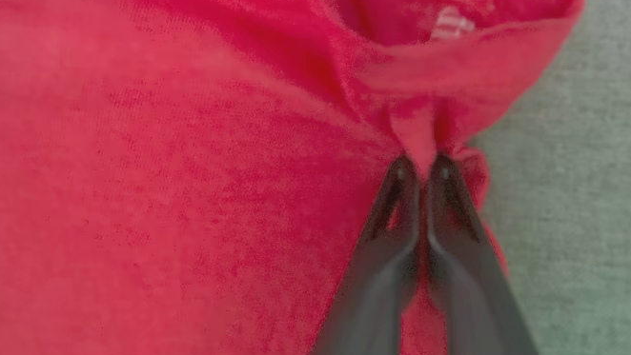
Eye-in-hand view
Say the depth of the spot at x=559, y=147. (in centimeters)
10.7 cm.
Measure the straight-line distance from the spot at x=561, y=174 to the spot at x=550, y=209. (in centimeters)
0.9 cm.
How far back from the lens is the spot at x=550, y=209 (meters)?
0.108 m.
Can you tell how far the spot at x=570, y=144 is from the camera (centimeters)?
10.6 cm.
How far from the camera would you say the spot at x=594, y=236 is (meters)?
0.106 m.
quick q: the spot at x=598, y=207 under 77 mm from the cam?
No.
